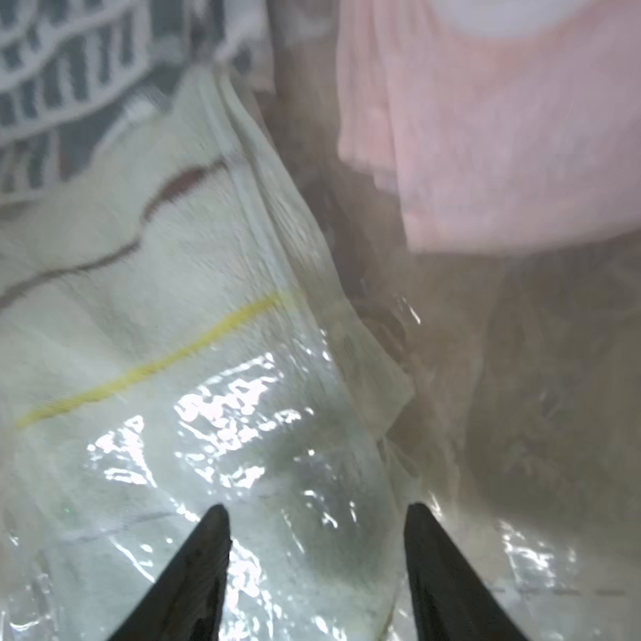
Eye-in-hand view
If the image were mistakenly rotated a full 360 degrees, which side of centre would the white towel seen at <194, 377> land on, right or left?
Left.
A card covers exactly one half of the image, right or left. Which half must it be if the part of the white towel seen at <194, 377> is showing?
Right.
